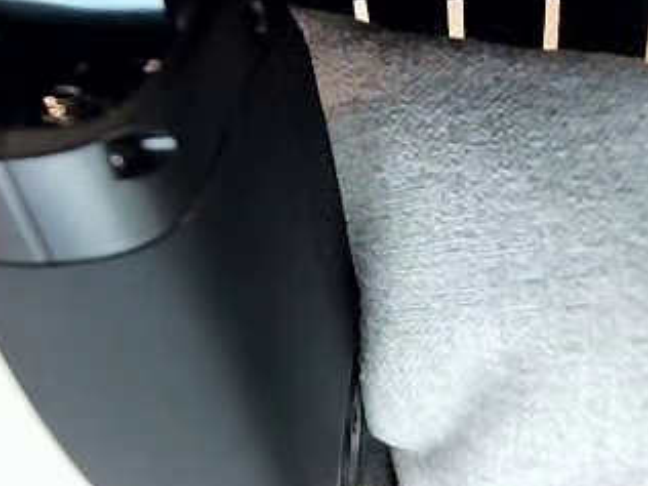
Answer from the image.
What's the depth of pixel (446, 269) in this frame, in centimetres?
7.7 centimetres
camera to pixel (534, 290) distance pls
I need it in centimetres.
7.5 centimetres
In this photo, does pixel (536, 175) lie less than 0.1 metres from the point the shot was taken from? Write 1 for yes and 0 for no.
1
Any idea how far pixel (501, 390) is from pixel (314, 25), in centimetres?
5.5 centimetres
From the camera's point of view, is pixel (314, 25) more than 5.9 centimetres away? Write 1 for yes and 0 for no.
1
